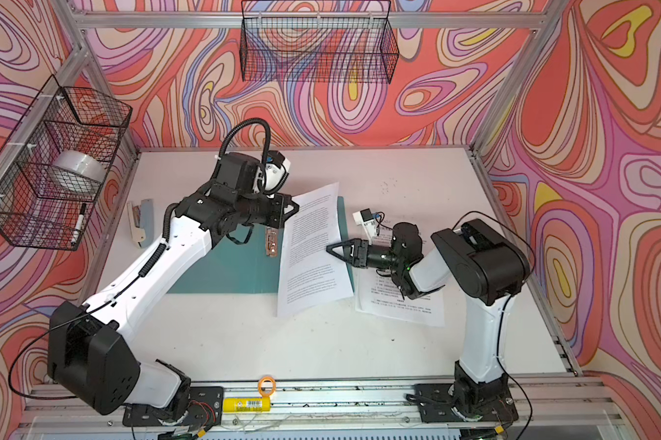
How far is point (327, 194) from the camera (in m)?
0.89
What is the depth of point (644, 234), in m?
0.68
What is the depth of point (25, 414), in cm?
73.9
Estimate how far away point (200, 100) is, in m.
1.14
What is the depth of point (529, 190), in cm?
101.4
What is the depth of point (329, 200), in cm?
89.5
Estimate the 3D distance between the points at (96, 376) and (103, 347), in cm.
4.1
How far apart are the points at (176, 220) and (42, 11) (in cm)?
67.3
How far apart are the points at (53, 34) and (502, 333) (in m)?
1.14
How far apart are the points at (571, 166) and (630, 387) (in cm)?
46.6
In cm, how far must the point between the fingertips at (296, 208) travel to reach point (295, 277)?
18.6
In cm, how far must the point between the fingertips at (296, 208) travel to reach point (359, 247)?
19.7
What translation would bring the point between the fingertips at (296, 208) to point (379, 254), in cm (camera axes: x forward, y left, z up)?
7.6, -19.8, -11.6
